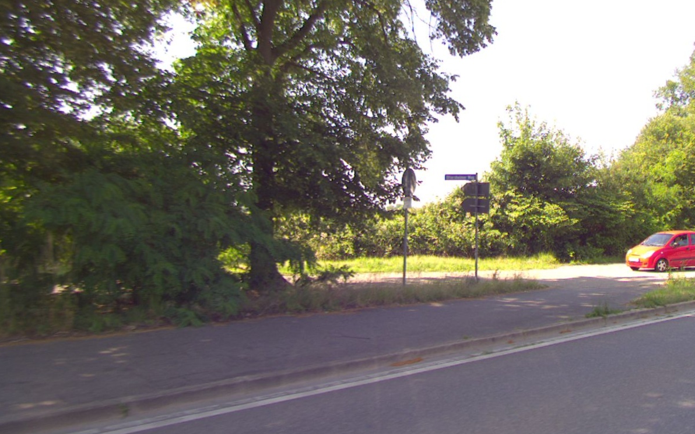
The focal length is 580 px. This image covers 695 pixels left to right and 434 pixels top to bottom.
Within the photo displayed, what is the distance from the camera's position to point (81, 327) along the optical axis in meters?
7.59

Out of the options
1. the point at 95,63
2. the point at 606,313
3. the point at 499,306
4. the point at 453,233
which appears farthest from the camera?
the point at 453,233

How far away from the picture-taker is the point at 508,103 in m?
26.3

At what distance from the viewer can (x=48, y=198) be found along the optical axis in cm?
751

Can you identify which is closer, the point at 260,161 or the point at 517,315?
the point at 517,315

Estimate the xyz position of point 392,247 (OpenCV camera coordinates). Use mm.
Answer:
(1928, 1216, 24138)

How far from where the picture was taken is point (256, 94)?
39.7 ft

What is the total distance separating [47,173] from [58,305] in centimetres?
203

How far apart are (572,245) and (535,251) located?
5.43 ft

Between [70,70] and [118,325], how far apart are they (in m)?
3.15

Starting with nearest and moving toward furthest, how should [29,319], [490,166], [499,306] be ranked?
[29,319] < [499,306] < [490,166]

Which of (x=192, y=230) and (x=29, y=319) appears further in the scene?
(x=192, y=230)

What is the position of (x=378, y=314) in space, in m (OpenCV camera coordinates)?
(0.50, 1.47, 9.09)

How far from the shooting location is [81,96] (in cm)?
914

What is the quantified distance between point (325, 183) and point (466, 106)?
3.58 meters

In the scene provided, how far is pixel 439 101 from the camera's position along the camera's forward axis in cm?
1267

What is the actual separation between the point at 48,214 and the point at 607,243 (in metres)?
24.9

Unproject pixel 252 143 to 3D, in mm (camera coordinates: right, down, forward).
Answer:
(-1674, -1295, 10796)

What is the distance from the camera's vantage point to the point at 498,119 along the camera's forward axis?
2605 centimetres

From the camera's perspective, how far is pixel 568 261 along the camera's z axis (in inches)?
986

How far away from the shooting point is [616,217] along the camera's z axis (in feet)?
85.4

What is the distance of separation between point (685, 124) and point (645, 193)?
502 centimetres
